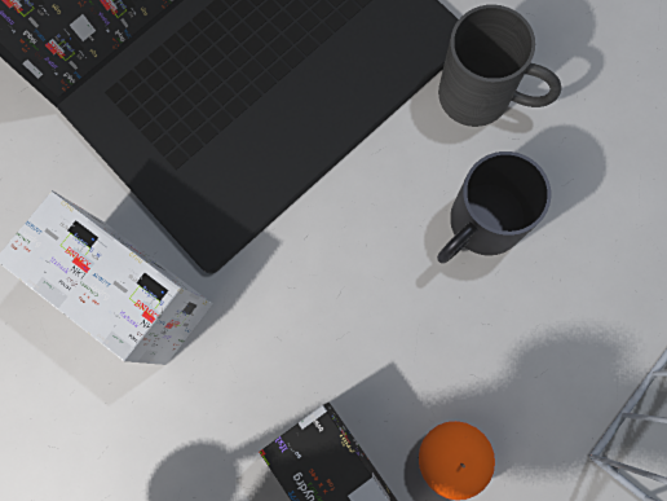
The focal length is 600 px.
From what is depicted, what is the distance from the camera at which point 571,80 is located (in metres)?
0.599

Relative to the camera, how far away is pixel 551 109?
1.949 ft

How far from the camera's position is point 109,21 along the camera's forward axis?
582 millimetres

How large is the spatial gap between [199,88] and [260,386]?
29.6 cm

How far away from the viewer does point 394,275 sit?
1.862 feet

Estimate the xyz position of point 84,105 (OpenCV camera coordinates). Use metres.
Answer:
(-0.246, -0.143, 0.609)

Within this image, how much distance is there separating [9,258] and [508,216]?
43.3 centimetres

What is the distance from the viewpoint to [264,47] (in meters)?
0.612

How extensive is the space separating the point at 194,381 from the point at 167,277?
128 millimetres

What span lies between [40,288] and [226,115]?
0.773ft

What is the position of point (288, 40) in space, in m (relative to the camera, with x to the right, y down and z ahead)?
(-0.044, -0.209, 0.612)

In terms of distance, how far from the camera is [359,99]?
1.951 ft

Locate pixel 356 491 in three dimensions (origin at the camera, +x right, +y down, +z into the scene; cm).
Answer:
(1.7, 18.4, 45.5)

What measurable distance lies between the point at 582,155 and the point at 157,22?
0.444 metres

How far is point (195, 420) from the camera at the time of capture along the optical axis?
0.549 m

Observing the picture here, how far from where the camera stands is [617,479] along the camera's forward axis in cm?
51.2

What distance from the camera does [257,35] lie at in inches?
24.22
